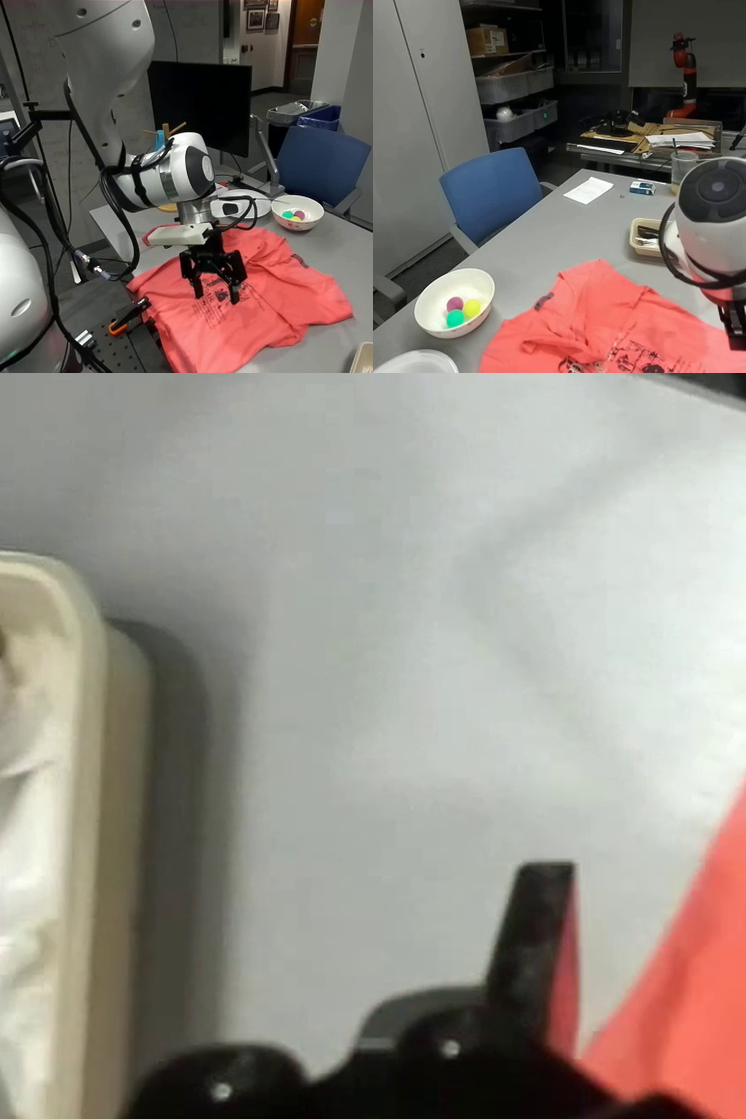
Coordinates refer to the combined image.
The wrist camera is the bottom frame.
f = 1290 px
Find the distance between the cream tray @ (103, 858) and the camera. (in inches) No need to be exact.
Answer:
roughly 17 inches
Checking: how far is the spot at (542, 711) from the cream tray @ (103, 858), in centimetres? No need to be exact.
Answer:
roughly 15 centimetres
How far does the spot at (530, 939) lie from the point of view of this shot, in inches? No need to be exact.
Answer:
roughly 5 inches
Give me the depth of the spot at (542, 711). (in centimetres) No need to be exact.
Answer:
roughly 35 centimetres
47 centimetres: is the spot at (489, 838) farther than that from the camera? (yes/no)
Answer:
no
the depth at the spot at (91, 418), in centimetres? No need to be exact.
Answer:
roughly 44 centimetres
